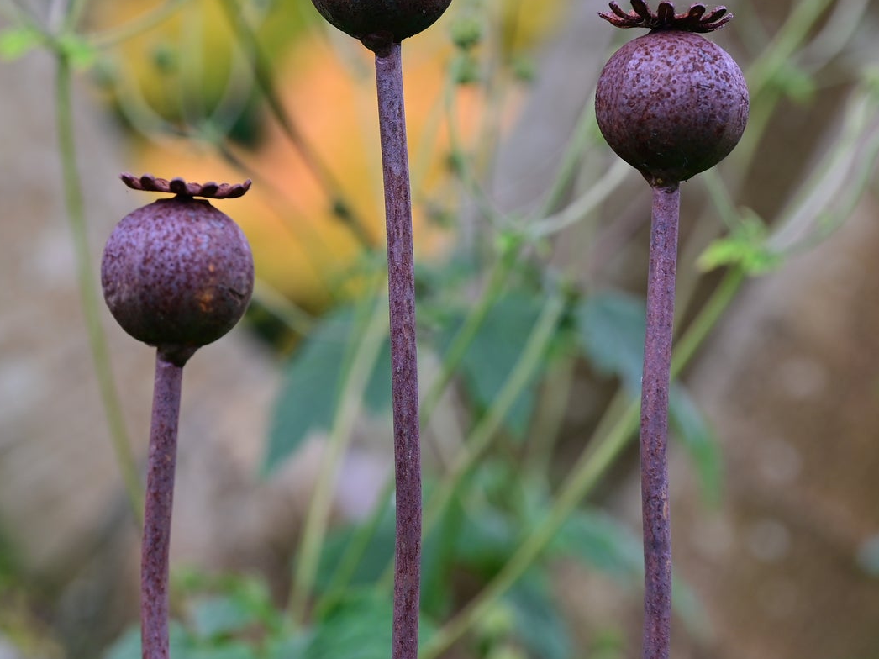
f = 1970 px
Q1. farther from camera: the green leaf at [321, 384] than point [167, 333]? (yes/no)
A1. yes

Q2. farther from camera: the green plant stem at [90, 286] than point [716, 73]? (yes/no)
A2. yes

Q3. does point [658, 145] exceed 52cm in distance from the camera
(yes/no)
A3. no

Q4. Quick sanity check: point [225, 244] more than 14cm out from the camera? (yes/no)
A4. yes

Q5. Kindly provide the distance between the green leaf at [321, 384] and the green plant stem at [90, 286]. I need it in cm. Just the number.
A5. 7.6

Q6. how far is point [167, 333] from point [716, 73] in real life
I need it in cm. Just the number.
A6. 9.0

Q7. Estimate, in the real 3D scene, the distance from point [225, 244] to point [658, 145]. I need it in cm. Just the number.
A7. 6.6

